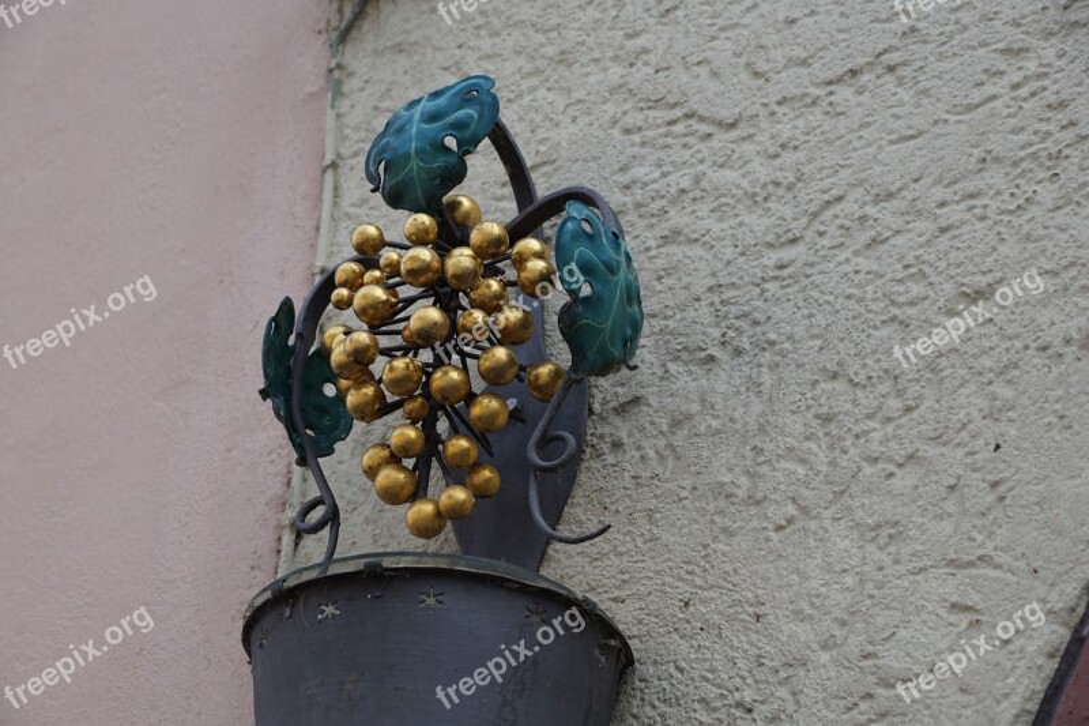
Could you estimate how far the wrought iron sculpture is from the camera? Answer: 6.8 ft
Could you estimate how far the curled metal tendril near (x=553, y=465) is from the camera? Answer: 6.5 ft
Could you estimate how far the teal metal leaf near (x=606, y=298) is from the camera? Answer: 6.5 ft
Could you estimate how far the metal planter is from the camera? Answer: 6.2 ft
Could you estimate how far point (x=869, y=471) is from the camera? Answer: 6.6 ft
